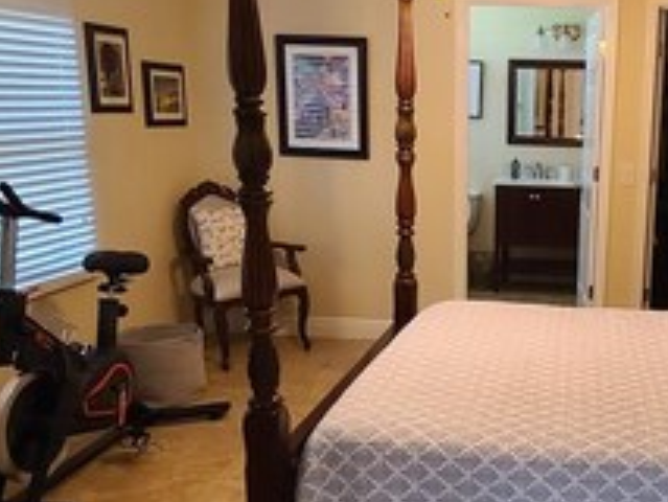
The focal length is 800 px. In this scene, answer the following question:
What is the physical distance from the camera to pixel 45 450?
311cm

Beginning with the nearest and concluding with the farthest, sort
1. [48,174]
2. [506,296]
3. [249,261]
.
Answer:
[249,261] < [48,174] < [506,296]

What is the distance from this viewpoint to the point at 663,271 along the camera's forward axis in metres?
5.30

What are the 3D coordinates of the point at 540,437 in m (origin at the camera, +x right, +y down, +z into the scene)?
(0.52, 0.47, 1.92)

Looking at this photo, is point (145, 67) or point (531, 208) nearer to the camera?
point (145, 67)

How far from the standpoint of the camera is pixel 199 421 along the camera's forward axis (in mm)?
3888

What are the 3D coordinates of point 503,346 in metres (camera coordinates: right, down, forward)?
(0.58, 0.33, 2.67)

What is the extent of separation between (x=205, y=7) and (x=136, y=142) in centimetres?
97

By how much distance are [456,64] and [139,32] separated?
164 cm

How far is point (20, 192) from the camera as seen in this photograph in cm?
389

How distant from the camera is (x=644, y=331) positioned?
284 cm

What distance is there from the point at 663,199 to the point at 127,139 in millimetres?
3418

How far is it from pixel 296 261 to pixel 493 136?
233 centimetres

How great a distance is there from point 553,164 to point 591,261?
188 cm

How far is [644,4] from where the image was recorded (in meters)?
4.18

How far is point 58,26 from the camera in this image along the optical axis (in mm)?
4021

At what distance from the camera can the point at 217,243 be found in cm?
474

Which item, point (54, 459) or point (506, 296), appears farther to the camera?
point (506, 296)

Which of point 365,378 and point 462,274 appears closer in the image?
point 365,378

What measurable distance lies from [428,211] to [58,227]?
6.24 feet

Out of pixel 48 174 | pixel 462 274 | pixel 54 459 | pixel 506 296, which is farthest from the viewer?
pixel 506 296

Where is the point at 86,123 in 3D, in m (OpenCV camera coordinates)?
(-1.08, -0.58, 4.22)

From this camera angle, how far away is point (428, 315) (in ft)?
10.4
